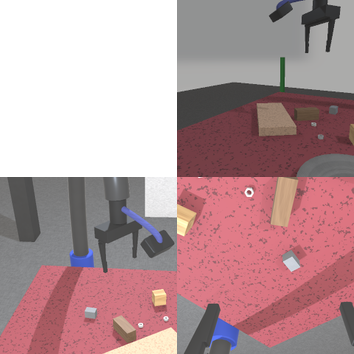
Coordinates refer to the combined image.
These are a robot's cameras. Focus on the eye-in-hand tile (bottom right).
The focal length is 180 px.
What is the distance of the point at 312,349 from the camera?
2.090m

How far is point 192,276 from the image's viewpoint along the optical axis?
41.7cm

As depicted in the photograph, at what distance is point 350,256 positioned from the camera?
36.6cm

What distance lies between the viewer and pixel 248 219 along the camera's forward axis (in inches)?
12.80

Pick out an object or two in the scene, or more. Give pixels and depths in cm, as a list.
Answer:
- nut [247, 194]: 29.4 cm
- block [283, 199]: 26.6 cm

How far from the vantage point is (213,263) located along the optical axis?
1.280ft

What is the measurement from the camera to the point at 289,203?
10.60 inches

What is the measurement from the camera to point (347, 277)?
401mm

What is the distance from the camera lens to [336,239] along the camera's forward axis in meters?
0.343

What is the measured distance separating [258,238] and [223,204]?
0.288ft

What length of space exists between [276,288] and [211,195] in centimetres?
24.3

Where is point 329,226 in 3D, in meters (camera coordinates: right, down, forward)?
(0.119, -0.073, 0.326)

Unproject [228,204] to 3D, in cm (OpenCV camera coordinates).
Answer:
(-6.4, -10.5, 31.0)
